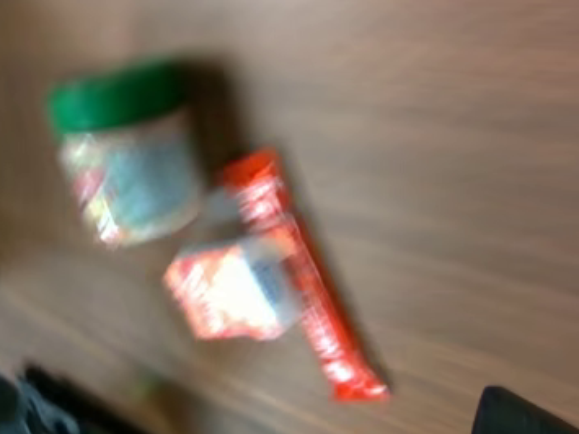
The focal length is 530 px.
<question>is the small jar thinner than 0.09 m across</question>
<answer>yes</answer>
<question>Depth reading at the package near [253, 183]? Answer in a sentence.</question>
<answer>The camera sees the package near [253, 183] at a depth of 0.275 m.</answer>
